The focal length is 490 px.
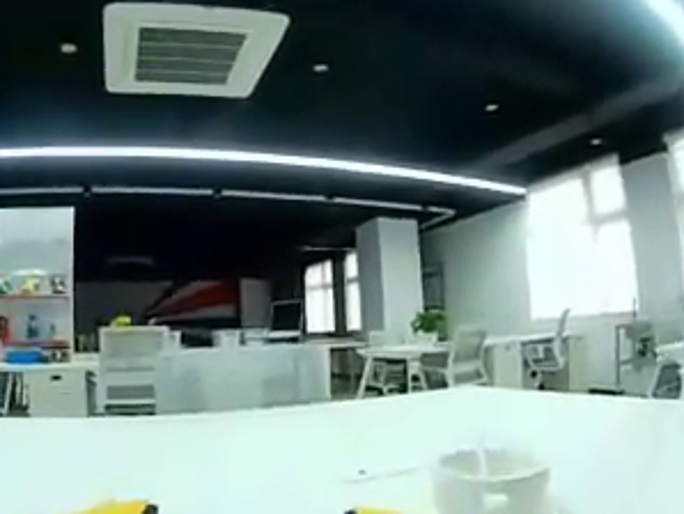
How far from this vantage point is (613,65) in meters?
3.006

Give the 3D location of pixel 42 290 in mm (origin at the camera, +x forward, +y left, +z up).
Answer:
(3433, 2442, -253)

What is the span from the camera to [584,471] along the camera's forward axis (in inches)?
19.65

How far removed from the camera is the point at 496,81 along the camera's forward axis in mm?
3313

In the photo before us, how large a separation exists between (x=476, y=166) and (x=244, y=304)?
3.004 meters

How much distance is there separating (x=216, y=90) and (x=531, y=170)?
3857 mm

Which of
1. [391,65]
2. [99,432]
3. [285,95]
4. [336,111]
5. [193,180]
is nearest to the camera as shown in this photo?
[99,432]

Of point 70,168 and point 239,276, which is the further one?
point 239,276

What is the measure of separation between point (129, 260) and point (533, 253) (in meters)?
4.776

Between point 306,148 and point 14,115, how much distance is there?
2.463m

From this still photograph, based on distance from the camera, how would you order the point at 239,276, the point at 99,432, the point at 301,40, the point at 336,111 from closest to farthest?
the point at 99,432 → the point at 301,40 → the point at 336,111 → the point at 239,276

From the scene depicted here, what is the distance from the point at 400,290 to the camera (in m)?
6.078

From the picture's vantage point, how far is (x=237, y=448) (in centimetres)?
71.7

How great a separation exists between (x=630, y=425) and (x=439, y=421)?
1.221ft

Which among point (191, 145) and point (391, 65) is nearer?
point (391, 65)

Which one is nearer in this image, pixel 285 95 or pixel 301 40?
pixel 301 40

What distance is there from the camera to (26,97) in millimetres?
2640

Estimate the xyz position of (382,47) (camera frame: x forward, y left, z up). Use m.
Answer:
(2.839, -0.298, 1.302)

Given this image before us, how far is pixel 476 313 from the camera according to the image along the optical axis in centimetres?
645.7

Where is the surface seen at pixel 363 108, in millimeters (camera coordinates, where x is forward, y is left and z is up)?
(3626, -198, 1131)

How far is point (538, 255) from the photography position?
566.9 cm

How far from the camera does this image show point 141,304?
16.104 feet

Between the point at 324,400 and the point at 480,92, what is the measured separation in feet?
9.752
